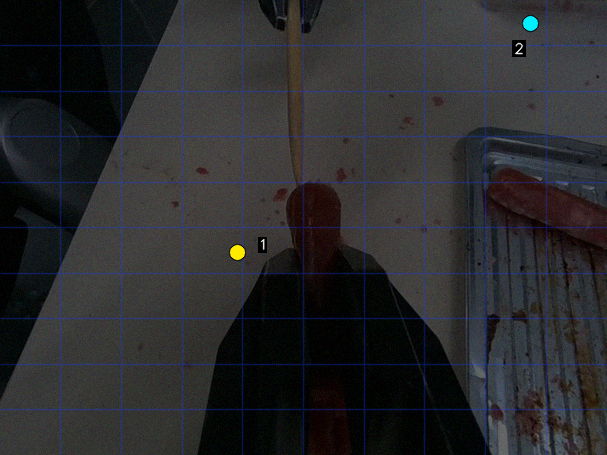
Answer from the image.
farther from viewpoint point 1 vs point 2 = point 2
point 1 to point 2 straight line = 25.2 centimeters
